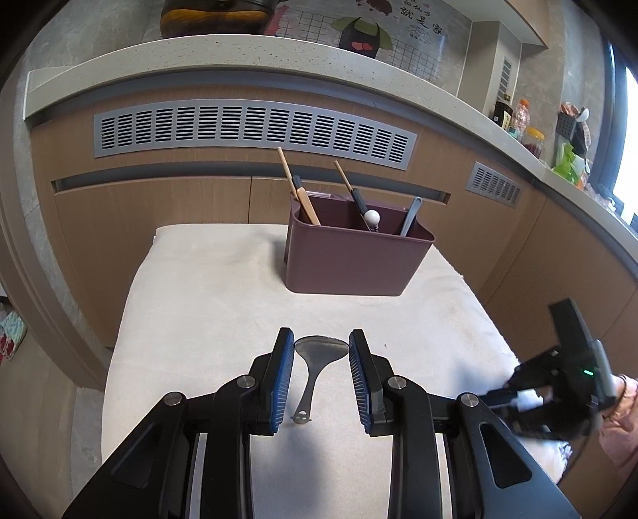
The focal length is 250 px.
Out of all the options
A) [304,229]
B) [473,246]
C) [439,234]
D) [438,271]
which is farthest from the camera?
[473,246]

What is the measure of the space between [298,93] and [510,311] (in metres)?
0.930

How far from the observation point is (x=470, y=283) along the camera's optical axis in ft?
2.545

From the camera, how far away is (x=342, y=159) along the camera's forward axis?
1.320ft

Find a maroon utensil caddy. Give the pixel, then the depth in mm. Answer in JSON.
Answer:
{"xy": [351, 259], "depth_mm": 293}

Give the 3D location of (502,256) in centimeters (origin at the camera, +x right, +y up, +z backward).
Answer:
(67.8, 4.9, -73.1)

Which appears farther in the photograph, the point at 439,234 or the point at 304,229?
the point at 439,234

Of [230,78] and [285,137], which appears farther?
[285,137]

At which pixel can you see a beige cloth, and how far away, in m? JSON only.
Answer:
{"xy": [207, 303], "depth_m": 0.273}

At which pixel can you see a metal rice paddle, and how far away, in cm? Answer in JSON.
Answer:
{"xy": [315, 367], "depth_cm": 12.2}

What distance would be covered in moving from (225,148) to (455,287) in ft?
1.498

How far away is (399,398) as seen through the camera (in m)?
0.068

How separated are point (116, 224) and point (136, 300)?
0.224 m

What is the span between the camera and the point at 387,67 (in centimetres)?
28.3

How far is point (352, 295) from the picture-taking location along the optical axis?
338 mm

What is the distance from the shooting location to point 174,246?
0.338 metres

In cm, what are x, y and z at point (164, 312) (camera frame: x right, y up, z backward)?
(-18.4, -5.1, -24.6)

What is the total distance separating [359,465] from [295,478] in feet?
0.190

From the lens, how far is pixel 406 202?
0.491m

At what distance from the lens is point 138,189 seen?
32.7 centimetres
